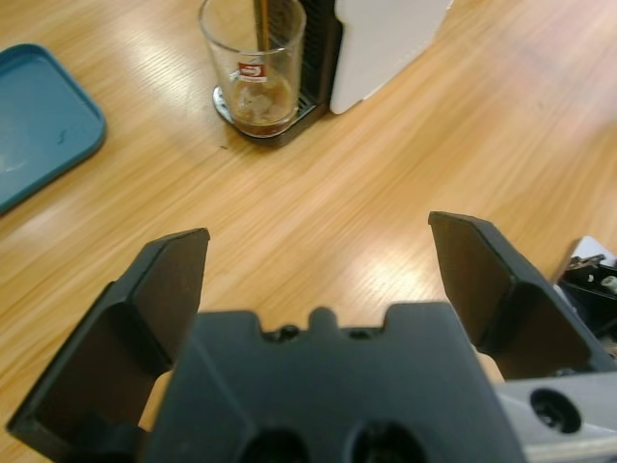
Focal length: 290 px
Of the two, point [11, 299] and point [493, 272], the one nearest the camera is point [493, 272].
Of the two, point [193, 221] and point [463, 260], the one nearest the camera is point [463, 260].
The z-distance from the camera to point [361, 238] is 27.2 cm.
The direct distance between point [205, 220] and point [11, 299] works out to 16.5 cm.
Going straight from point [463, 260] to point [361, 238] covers 18.0 cm.
